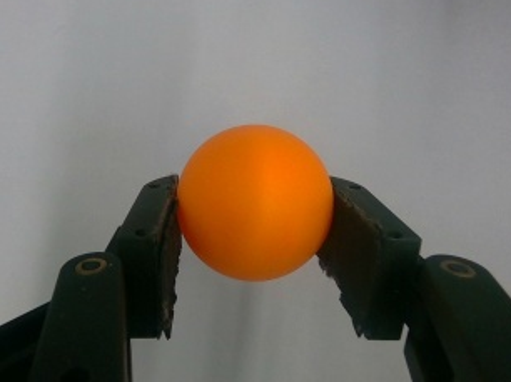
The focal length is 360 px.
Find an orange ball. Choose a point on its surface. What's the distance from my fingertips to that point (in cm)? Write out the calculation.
Where the fingertips would meet: pixel (249, 206), depth ≈ 11.4 cm
Orange ball: pixel (254, 189), depth ≈ 7.2 cm
Ahead = object depth - fingertip depth = 7.2 - 11.4 = -4.2 cm
Right of the fingertips ≈ -0.2 cm
Down from the fingertips ≈ -0.6 cm
Total distance = sqrt(ahead^2 + right^2 + down^2) = sqrt((-4.2)^2 + (-0.2)^2 + (-0.6)^2) = 4.2 cm
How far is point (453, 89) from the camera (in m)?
0.162
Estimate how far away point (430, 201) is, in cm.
15.6
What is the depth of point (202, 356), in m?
0.158
